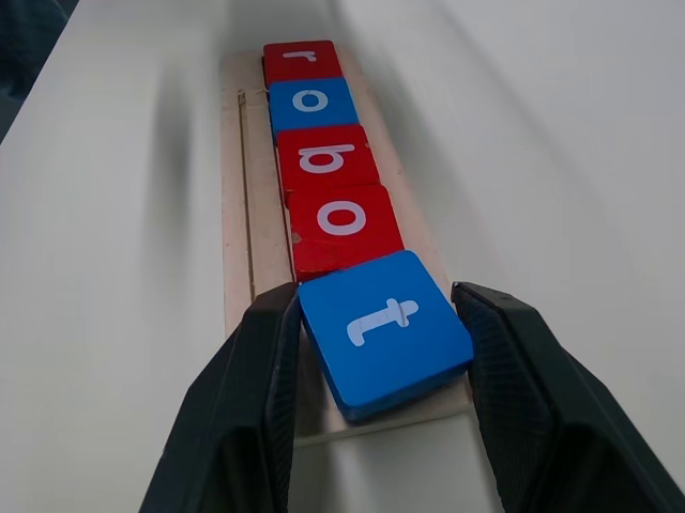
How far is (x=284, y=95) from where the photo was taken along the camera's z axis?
0.153 meters

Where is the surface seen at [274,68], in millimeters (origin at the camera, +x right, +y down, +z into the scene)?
(-24, -73, 163)

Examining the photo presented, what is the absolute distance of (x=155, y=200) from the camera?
0.160 meters

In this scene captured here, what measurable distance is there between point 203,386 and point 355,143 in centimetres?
9.5

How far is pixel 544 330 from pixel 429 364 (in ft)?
0.079

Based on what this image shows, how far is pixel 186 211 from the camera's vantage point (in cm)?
15.8

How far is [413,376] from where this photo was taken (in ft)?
0.284

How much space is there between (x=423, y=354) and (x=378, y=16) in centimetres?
21.5

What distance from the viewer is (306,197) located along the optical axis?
12.2cm

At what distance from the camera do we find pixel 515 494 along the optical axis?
0.072 meters

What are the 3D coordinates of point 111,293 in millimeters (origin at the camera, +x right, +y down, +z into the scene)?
(-72, 12, 135)

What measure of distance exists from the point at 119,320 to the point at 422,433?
3.73 inches

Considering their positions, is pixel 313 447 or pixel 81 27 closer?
pixel 313 447

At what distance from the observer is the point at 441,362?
3.47 inches

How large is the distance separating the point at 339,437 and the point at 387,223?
5.7 cm

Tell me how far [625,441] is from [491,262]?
0.276ft

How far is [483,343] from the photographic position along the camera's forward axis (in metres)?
0.085

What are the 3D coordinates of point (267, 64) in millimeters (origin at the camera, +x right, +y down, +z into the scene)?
(-28, -76, 166)

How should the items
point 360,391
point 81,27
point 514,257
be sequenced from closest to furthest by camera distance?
point 360,391, point 514,257, point 81,27

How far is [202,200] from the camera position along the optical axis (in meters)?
0.161

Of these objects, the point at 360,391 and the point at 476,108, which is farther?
the point at 476,108

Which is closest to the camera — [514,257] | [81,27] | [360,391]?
[360,391]

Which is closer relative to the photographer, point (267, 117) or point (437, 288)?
point (437, 288)
